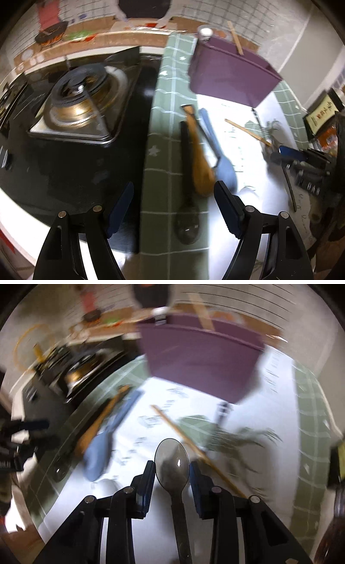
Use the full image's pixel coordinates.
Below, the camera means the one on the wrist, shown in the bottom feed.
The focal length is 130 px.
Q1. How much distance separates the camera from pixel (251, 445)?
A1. 15.6 cm

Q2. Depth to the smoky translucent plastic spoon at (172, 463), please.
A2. 12.1 cm

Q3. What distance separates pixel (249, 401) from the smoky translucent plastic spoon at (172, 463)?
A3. 17.1 cm

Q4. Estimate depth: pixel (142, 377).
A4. 23.1 cm

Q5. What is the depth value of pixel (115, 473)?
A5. 14.3 cm

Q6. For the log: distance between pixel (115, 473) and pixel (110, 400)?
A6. 12.3 cm

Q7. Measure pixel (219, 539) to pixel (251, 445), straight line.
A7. 14.7 cm

